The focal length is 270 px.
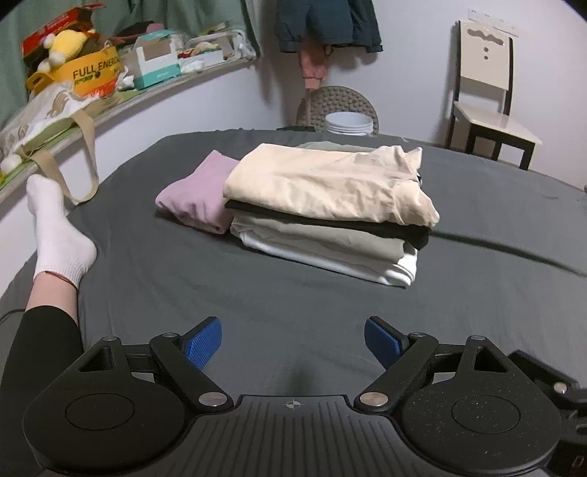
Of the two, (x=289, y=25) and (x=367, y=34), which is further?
(x=367, y=34)

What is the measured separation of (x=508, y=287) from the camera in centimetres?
25.7

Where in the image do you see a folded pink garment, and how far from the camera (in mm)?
(194, 195), 356 mm

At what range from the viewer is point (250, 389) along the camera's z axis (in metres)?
0.217

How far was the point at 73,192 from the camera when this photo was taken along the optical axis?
448 millimetres

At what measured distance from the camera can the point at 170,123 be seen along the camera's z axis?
706 millimetres

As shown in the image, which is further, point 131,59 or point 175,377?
point 131,59

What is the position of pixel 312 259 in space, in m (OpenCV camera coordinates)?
(0.022, 0.004, 0.303)

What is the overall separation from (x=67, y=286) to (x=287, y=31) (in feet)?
3.647

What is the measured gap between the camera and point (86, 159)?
1.505 ft

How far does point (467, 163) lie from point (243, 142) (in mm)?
483

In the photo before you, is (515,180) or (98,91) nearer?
(515,180)

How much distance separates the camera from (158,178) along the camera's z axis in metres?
0.485

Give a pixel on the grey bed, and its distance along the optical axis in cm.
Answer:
(183, 286), 30.0 cm

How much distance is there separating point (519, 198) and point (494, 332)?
12.53 inches

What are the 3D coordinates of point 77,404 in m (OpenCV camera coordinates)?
(-0.055, 0.038, 0.046)

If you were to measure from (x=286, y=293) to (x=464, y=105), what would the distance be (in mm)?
1459

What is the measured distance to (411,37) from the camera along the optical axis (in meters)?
1.038

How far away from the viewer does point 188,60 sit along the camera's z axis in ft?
2.328
